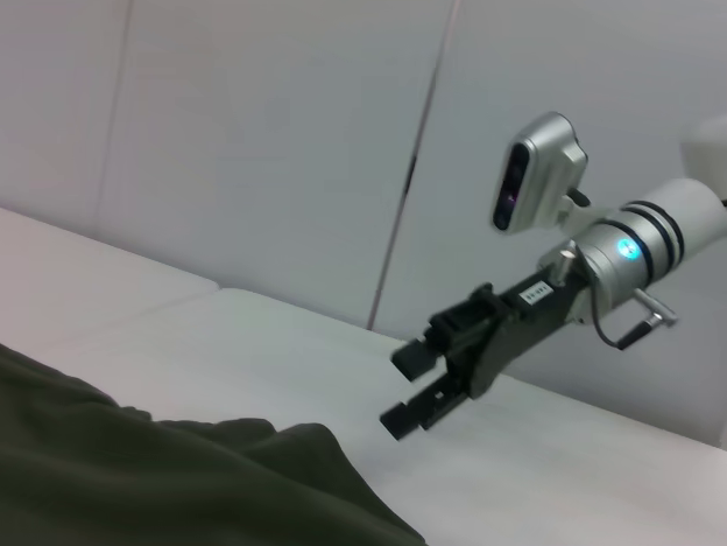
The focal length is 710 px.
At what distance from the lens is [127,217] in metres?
0.890

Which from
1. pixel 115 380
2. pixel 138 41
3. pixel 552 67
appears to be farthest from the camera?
pixel 138 41

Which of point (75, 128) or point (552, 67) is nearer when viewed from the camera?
point (552, 67)

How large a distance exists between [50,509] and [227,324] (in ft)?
1.172

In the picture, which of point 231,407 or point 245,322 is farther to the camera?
point 245,322

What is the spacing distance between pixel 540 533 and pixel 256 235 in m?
0.496

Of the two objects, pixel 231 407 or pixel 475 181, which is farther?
pixel 475 181

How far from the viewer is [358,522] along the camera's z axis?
1.241ft

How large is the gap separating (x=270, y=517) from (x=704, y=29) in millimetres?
587

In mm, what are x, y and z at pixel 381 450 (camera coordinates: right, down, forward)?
(13, 132, 524)

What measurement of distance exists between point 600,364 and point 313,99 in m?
0.421

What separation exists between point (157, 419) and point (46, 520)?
0.141m

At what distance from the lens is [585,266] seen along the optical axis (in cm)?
46.8

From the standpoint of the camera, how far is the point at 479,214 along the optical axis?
2.495 feet

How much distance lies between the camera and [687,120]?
2.252ft

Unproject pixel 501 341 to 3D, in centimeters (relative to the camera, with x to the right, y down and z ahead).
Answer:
(8.7, 4.3, 44.9)

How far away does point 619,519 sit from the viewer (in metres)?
0.508

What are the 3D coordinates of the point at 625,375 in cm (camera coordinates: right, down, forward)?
(27.2, 10.6, 74.6)

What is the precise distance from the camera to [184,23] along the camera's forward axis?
0.819 m

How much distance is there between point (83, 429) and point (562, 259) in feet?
1.040

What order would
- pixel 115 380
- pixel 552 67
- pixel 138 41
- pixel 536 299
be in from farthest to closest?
1. pixel 138 41
2. pixel 552 67
3. pixel 115 380
4. pixel 536 299

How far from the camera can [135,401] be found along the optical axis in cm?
50.6

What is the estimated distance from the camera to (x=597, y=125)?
711 millimetres
